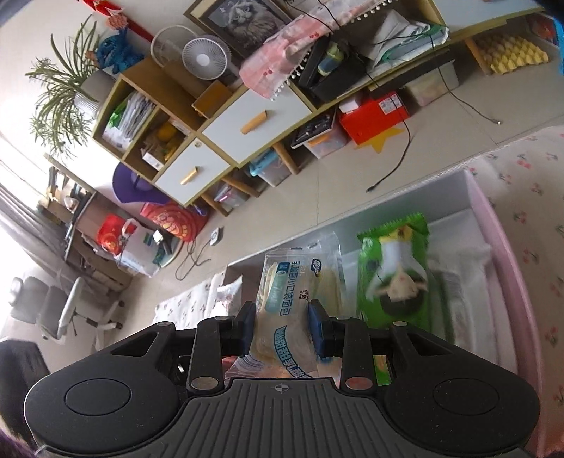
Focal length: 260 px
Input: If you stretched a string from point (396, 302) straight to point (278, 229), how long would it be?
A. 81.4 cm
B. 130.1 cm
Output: A
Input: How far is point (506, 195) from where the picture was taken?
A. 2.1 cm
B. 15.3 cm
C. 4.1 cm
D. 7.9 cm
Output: B
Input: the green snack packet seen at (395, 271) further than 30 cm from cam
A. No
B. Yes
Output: A
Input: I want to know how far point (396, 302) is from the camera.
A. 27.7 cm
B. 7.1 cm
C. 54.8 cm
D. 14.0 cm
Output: D
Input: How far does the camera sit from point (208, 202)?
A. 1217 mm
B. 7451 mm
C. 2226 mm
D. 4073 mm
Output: A
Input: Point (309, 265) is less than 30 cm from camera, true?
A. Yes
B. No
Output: A
